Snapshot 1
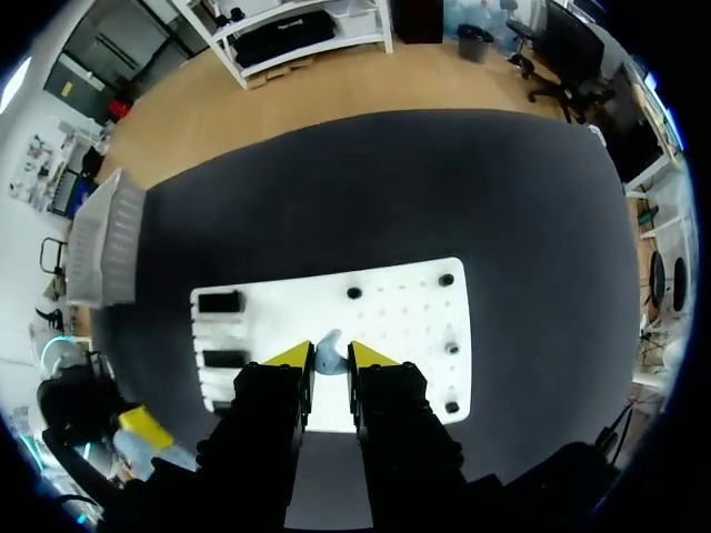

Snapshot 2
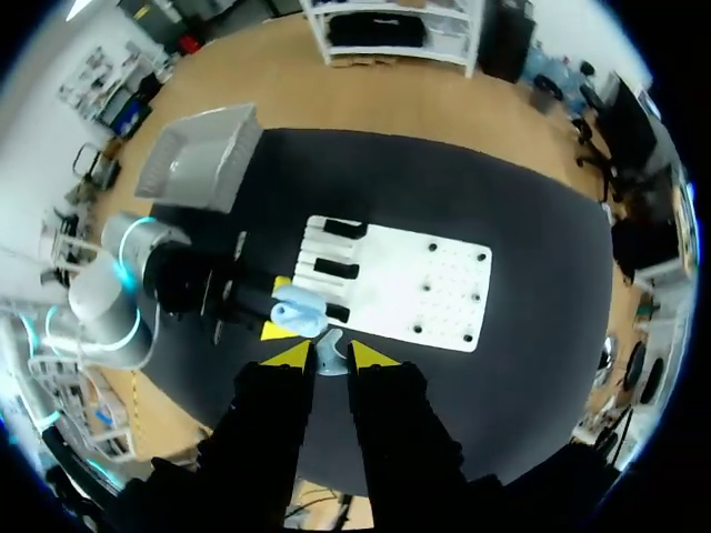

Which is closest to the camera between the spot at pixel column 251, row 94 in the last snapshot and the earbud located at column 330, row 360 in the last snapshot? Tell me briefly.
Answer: The earbud located at column 330, row 360 in the last snapshot is closest.
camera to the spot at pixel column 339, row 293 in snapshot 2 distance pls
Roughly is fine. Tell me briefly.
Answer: Close to 346 mm.
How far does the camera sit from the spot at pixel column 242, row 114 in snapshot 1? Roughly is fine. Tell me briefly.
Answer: Roughly 1334 mm from the viewpoint.
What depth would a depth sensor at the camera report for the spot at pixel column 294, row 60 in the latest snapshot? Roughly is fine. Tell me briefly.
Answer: Roughly 1554 mm.
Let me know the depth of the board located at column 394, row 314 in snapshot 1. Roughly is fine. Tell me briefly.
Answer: Roughly 196 mm from the viewpoint.
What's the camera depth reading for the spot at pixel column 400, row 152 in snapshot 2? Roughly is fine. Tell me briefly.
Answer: 376 mm.
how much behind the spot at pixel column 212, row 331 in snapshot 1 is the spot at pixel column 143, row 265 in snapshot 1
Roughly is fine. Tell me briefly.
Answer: Just about 57 mm.
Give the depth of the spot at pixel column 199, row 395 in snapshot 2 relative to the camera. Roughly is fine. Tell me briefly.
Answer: The camera is 365 mm from the spot at pixel column 199, row 395 in snapshot 2.
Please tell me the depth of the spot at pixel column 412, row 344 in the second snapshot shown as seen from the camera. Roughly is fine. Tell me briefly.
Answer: Around 315 mm.
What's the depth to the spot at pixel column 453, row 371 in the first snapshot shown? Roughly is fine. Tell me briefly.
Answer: Depth: 176 mm.
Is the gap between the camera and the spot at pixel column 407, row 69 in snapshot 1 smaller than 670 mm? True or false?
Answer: False
